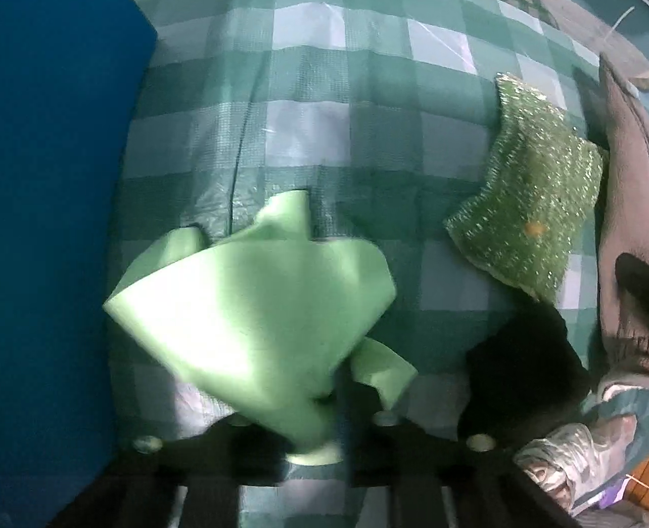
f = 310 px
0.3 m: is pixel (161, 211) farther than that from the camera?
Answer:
No.
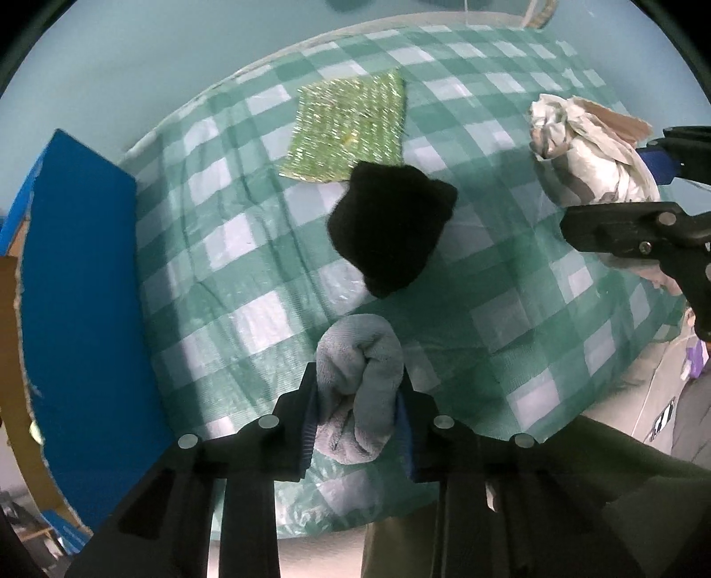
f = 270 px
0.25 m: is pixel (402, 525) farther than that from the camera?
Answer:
No.
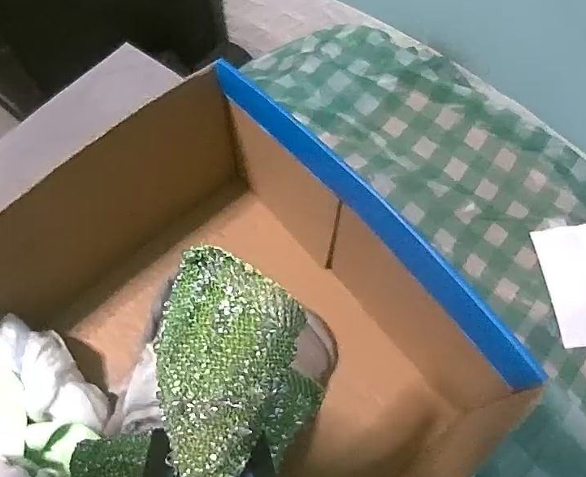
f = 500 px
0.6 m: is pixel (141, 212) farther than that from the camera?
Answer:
No.
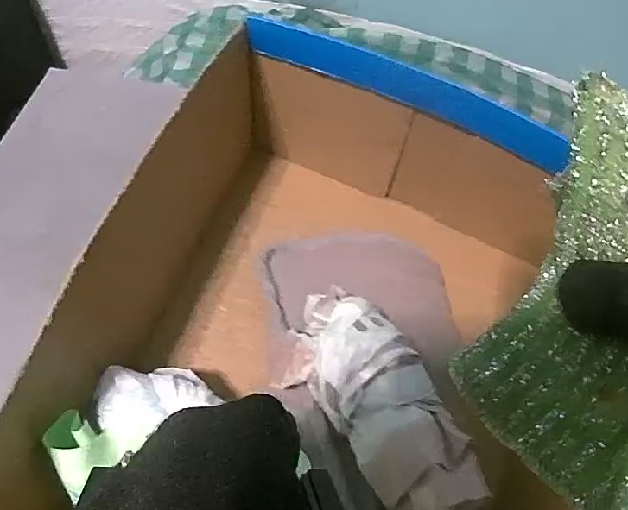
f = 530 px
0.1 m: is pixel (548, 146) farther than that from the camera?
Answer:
Yes.
